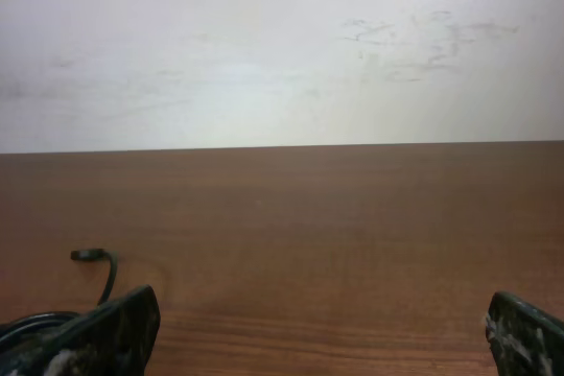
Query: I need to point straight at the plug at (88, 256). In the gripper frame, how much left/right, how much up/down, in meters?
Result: left by 0.275 m; down by 0.163 m
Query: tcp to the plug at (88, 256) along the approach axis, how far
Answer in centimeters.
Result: around 24.6 cm
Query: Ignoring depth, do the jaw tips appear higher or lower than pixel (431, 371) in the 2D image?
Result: higher
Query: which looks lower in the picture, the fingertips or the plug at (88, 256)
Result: the fingertips
